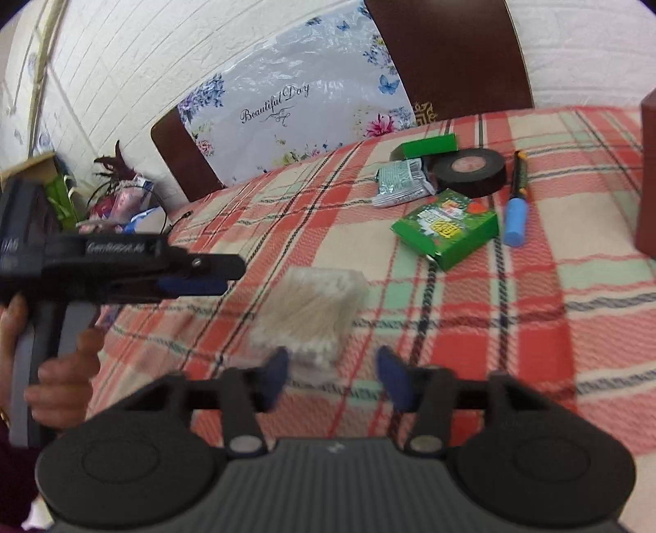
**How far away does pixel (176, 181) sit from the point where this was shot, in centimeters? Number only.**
75.4

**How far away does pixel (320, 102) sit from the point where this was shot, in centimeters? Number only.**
47.7

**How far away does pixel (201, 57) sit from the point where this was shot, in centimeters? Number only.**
47.0

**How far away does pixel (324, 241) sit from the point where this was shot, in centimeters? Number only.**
29.9

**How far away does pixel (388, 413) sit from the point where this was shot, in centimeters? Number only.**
14.9

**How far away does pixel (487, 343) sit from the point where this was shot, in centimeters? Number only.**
15.3

